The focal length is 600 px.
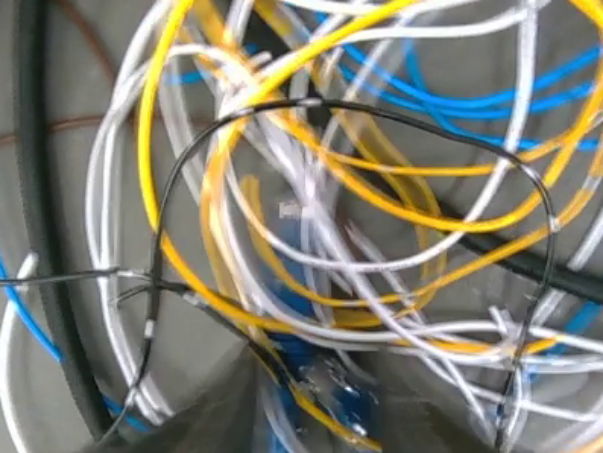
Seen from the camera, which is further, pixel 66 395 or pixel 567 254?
pixel 66 395

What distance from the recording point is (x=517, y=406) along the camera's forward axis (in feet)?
0.44

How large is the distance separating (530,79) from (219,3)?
0.229 feet

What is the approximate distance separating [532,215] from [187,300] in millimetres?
86

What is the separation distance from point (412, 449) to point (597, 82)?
90mm

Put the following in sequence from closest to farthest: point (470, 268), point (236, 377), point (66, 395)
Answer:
point (236, 377) → point (470, 268) → point (66, 395)

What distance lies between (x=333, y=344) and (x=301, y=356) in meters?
0.01

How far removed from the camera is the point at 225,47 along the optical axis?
0.13 meters

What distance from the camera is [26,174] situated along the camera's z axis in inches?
5.88

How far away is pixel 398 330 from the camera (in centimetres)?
13.7

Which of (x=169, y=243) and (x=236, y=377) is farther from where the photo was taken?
(x=169, y=243)

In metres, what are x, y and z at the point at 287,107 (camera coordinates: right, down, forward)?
(-0.003, -0.025, 0.129)

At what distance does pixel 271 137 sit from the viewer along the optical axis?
133 mm

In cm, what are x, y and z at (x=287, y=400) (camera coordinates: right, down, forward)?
(-0.3, 4.4, 14.7)

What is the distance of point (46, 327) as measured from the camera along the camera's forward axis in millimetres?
158

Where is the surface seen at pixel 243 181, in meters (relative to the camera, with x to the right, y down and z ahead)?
(-0.013, -0.010, 0.142)

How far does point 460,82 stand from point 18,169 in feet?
0.35

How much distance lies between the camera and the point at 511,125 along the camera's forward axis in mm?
129

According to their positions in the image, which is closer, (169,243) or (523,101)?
(523,101)

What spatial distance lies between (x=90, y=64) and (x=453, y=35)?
8.5 cm

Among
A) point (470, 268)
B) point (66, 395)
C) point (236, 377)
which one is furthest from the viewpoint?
point (66, 395)

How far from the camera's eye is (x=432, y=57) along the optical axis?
0.433 ft

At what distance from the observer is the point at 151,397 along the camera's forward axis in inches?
6.11
